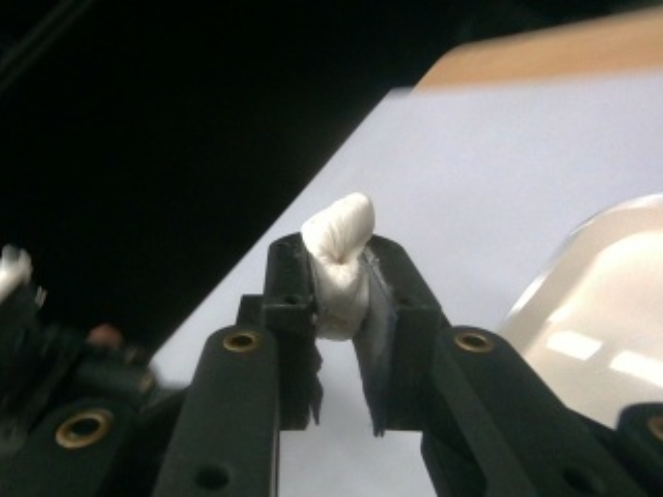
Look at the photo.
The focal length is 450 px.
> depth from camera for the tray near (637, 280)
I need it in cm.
22.9 cm
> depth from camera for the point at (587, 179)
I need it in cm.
28.8 cm
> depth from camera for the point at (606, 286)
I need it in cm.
23.6 cm
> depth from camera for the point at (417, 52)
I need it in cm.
100.3 cm
